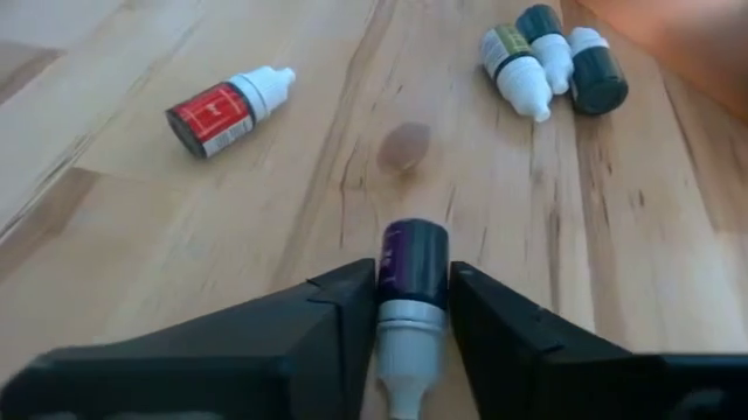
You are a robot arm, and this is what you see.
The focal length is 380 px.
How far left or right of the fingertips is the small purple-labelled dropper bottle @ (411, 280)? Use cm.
0.3 cm left
